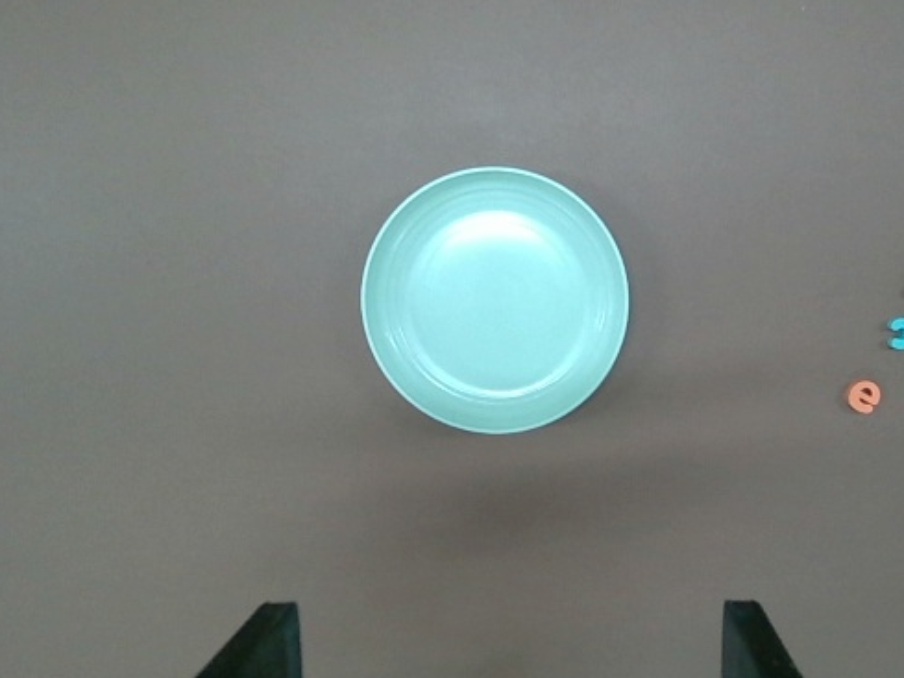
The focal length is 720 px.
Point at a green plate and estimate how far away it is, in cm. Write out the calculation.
Position in the image: (496, 302)
Edges: (361, 300), (629, 300)
Size in the image = 629 − 361 = 268 px
Physical size ≈ 19.8 cm
Distance = focal length × physical size / size in the image = 720 × 19.8 / 268 = 53.2 cm
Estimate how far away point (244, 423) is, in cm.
56.4
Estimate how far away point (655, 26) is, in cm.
52.9
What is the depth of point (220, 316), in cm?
55.1
